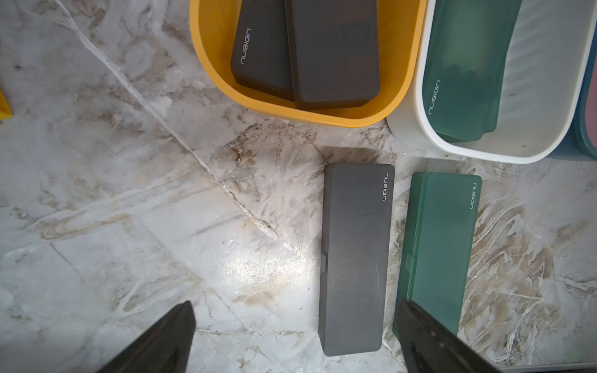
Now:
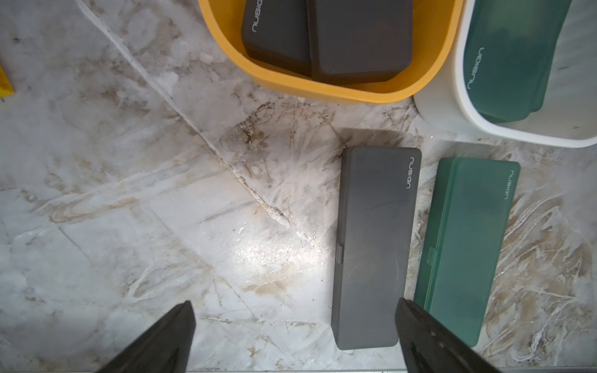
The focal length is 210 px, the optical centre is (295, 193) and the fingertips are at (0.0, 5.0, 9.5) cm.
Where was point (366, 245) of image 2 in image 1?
[349, 254]
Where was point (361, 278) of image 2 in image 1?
[344, 286]
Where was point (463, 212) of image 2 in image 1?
[435, 222]
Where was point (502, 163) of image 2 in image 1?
[466, 177]
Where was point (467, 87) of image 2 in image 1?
[427, 113]
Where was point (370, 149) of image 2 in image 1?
[349, 166]
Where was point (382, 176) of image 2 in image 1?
[360, 190]
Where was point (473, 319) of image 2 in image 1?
[450, 322]
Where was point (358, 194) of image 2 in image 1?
[339, 207]
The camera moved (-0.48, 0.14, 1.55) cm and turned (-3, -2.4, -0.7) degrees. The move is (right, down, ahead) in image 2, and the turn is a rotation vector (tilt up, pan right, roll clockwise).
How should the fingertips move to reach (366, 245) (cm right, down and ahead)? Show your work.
In image 1: (349, 254)
Lens distortion: small
Without the rotation = (349, 254) rotated by (3, 2.4, 0.7) degrees = (357, 244)
Parallax in x = 357 - 366 = -9 px, too small to triangulate
Depth ≈ 19.9 cm
Right of the camera ≈ 6.8 cm
Down from the camera ≈ 4.6 cm
From the fingertips = (right, down, depth) - fingertips = (6.8, 4.6, 19.9) - (0.0, 5.0, 9.5) = (6.8, -0.4, 10.4) cm
Between the fingers? no
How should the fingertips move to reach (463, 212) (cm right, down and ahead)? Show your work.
In image 1: (435, 222)
Lens distortion: small
Without the rotation = (435, 222) rotated by (3, 2.4, 0.7) degrees = (447, 213)
Parallax in x = 447 - 463 = -16 px
Pixels from centre = 447 - 295 = 152 px
Depth = (focal length · move right - pixels from centre · move ahead) / parallax = (210 · (-0.48) - 152 · 1.55) / (-16) = (-100.8 - 235.6) / (-16) = -336.4 / (-16) = 21.0 cm
Right of the camera ≈ 16.9 cm
Down from the camera ≈ 1.7 cm
From the fingertips = (right, down, depth) - fingertips = (16.9, 1.7, 21.0) - (0.0, 5.0, 9.5) = (16.9, -3.3, 11.5) cm
Between the fingers? no
